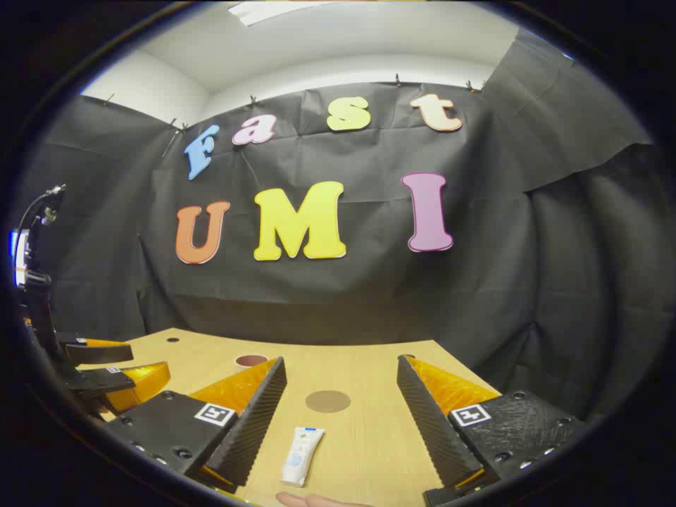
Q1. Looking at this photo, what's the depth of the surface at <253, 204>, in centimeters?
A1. Roughly 88.3 cm from the viewpoint.

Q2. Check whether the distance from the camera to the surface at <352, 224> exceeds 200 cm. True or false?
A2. false

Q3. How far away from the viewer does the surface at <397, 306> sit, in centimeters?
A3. Roughly 73.2 cm.

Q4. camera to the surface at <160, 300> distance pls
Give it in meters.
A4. About 0.856 m.

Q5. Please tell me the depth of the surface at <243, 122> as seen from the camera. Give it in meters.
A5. Roughly 1.010 m.

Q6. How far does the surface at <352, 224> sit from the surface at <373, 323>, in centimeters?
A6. approx 39.8 cm

